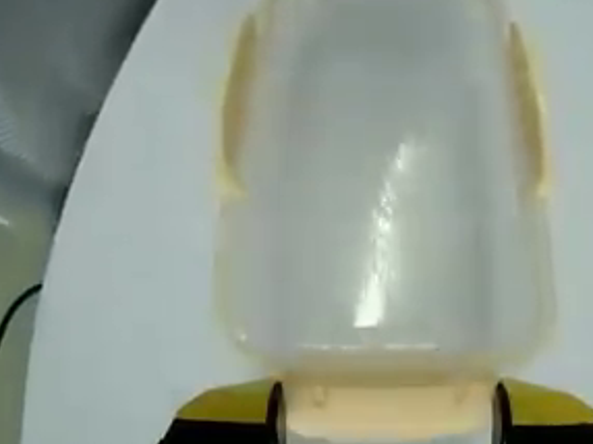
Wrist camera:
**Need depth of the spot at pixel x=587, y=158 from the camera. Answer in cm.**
20.8

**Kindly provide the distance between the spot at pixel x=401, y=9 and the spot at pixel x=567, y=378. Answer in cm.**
21.2

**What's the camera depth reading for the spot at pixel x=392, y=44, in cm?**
21.3

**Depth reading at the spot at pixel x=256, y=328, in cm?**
19.6

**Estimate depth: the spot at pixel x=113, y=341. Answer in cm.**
22.3

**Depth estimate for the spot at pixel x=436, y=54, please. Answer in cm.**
20.9

